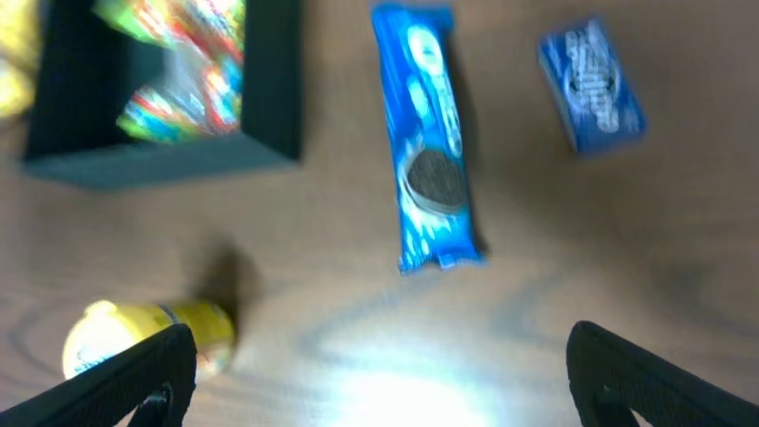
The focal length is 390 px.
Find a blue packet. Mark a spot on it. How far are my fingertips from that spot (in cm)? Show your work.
Where the fingertips would meet: at (375, 353), depth ≈ 9.5 cm
Blue packet: at (412, 29), depth ≈ 25.0 cm
Ahead = object depth - fingertip depth = 25.0 - 9.5 = 15.5 cm
Right of the fingertips ≈ 2.4 cm
Down from the fingertips ≈ -15.4 cm
Distance = sqrt(ahead^2 + right^2 + down^2) = sqrt(15.5^2 + 2.4^2 + (-15.4)^2) = 22.0 cm
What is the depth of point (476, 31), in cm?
28.1
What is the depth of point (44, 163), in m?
0.271
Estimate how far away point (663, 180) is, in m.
0.231
